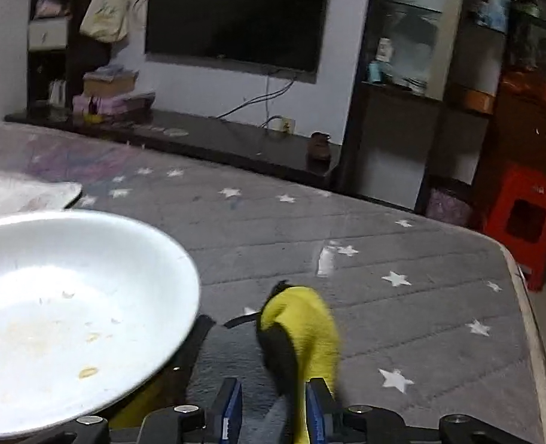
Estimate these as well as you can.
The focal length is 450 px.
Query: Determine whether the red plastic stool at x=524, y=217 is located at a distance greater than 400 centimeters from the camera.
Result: no
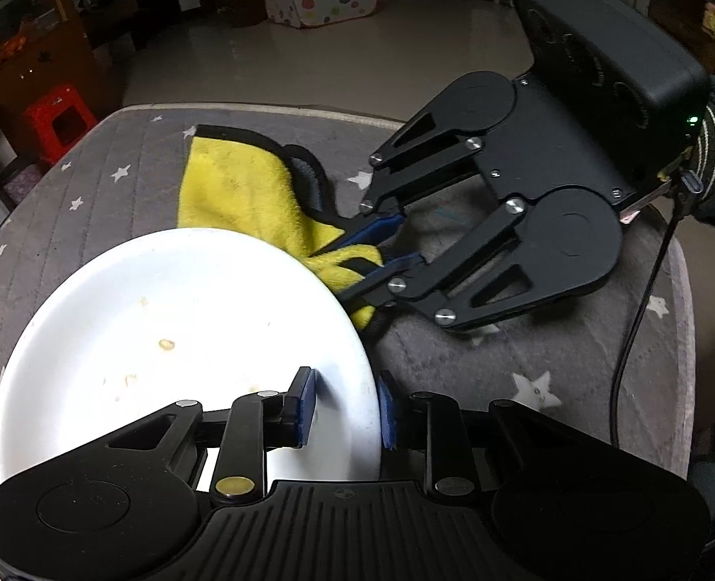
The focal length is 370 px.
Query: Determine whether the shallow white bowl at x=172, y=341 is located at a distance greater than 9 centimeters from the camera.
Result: yes
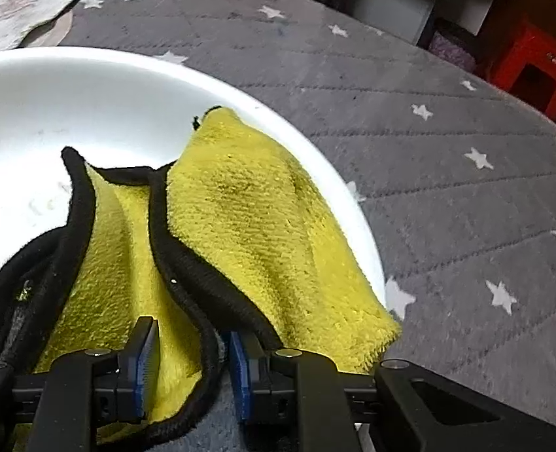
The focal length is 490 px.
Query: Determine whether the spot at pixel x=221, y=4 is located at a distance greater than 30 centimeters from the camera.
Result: yes
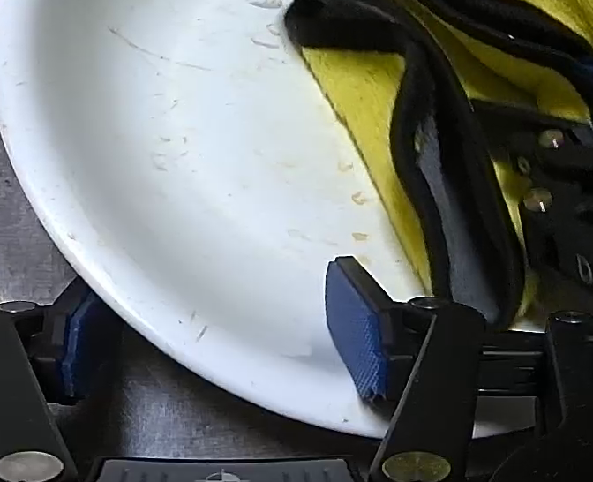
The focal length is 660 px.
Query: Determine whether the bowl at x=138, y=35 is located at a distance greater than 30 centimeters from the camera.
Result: no
